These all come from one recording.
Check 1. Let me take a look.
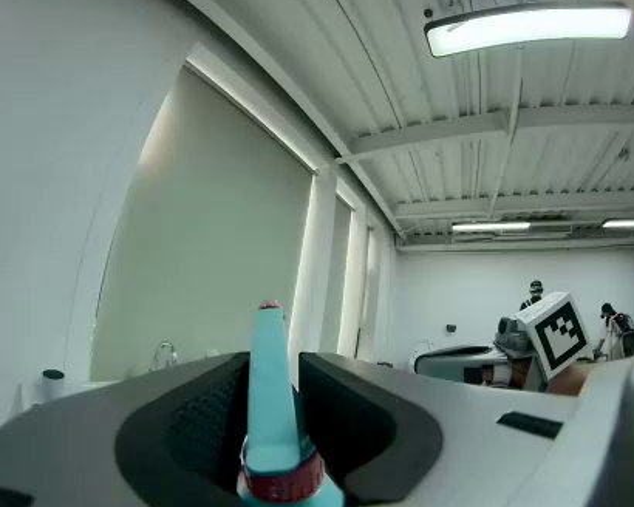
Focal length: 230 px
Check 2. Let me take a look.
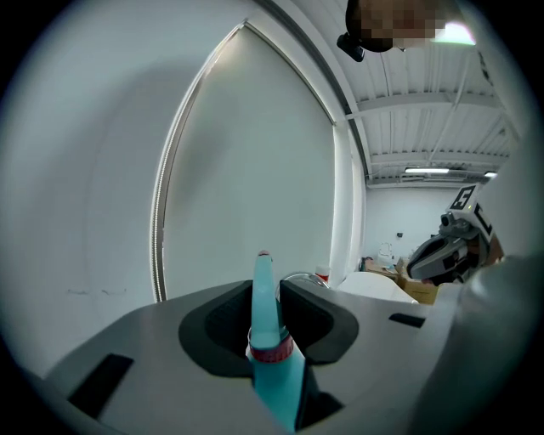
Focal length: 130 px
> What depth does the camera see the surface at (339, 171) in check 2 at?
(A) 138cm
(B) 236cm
(A) 138cm
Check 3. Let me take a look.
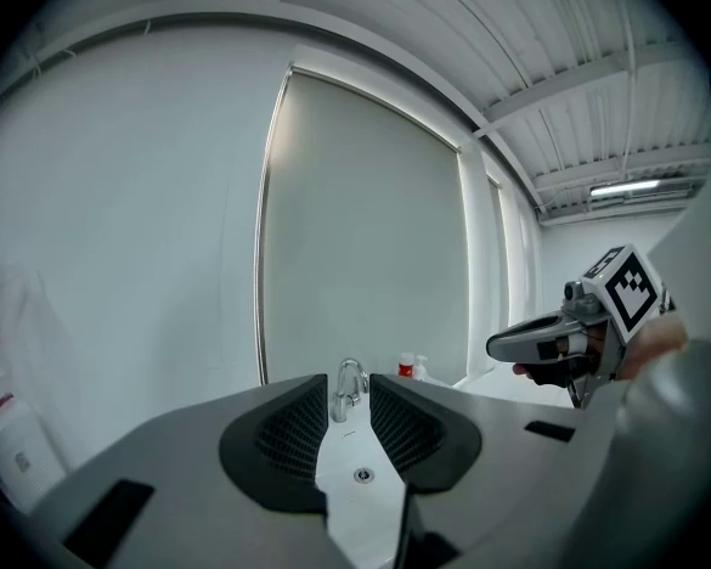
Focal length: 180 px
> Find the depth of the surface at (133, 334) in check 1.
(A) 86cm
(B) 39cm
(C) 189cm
(A) 86cm
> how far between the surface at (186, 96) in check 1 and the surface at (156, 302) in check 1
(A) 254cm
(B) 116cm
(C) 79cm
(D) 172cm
(B) 116cm
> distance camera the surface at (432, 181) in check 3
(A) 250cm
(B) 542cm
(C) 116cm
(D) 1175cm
(C) 116cm
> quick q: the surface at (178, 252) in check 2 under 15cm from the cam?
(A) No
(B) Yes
(A) No
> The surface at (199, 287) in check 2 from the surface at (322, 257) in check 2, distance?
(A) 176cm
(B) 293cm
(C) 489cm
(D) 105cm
(D) 105cm
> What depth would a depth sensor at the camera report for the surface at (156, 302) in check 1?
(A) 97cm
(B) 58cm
(A) 97cm
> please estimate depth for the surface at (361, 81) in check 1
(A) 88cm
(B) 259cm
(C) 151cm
(C) 151cm
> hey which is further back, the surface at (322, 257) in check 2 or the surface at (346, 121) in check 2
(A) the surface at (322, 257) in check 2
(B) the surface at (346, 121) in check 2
(B) the surface at (346, 121) in check 2
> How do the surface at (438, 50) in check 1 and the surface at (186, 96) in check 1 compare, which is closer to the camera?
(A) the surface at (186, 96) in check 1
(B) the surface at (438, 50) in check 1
(B) the surface at (438, 50) in check 1
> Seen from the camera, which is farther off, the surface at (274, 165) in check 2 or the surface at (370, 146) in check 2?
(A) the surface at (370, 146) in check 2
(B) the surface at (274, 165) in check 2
(A) the surface at (370, 146) in check 2
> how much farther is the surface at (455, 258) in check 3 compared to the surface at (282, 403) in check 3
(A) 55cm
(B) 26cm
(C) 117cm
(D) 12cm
(C) 117cm
